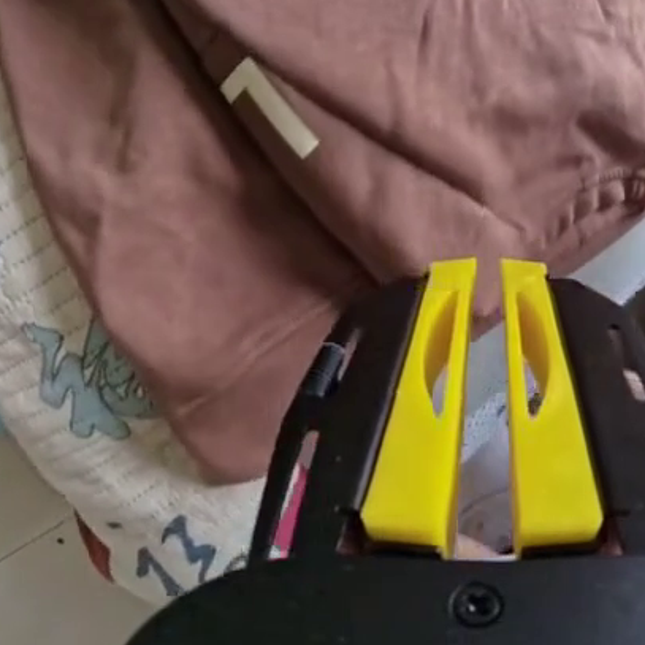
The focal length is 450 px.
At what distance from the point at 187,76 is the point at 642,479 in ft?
0.689

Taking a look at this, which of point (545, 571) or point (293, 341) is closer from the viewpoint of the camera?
point (545, 571)

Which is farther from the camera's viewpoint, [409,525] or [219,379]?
[219,379]

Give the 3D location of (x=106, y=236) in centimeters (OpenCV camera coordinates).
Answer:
(-9.9, -3.4, 19.5)

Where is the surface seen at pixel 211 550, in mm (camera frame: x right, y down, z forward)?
(-77, 140, 269)

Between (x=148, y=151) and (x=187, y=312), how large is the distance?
73 millimetres

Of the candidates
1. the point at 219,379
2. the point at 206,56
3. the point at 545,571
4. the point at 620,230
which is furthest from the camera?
the point at 620,230

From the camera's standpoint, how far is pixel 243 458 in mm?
230

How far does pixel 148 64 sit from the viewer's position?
0.560ft

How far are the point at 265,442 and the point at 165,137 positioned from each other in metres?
0.148

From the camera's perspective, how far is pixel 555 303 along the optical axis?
0.303ft

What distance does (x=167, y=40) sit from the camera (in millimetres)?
169

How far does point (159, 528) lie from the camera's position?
0.258 m

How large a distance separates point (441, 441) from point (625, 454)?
0.105 ft

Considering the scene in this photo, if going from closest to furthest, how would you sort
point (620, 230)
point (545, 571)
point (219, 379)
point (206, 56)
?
1. point (545, 571)
2. point (206, 56)
3. point (219, 379)
4. point (620, 230)

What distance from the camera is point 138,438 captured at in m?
0.240

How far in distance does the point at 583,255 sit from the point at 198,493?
11.87 inches

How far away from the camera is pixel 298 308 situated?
221 millimetres

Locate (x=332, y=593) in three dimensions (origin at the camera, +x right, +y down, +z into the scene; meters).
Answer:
(-0.001, 0.036, 0.055)

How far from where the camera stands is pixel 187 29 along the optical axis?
0.539 ft

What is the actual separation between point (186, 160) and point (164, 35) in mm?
55

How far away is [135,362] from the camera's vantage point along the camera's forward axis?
0.715 ft

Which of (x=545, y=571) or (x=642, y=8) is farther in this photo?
(x=642, y=8)
